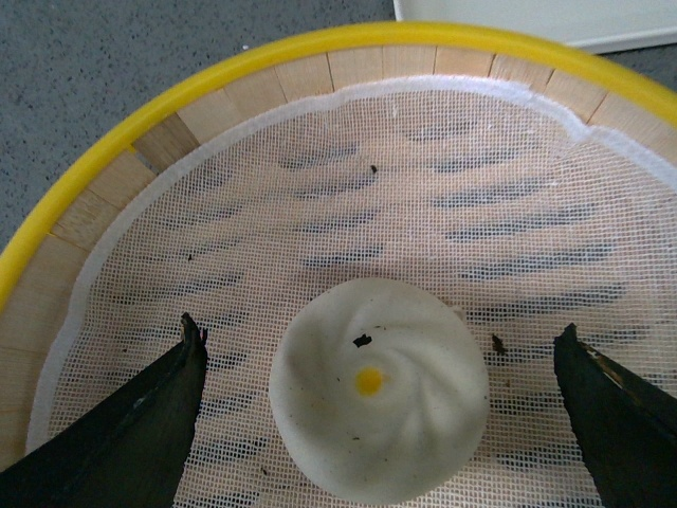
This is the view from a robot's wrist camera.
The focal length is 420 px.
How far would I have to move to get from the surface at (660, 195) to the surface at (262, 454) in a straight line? ~13.7 cm.
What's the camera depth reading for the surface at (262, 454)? ~12.4 cm.
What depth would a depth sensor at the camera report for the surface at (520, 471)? ~11.3 cm.
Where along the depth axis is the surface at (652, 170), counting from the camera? ~11.8 cm.
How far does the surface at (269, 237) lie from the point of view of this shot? ~15.0 cm.
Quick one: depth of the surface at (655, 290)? ~12.2 cm.
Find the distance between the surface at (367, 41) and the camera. ~12.9 cm.
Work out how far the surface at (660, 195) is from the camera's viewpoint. ~11.9 cm.
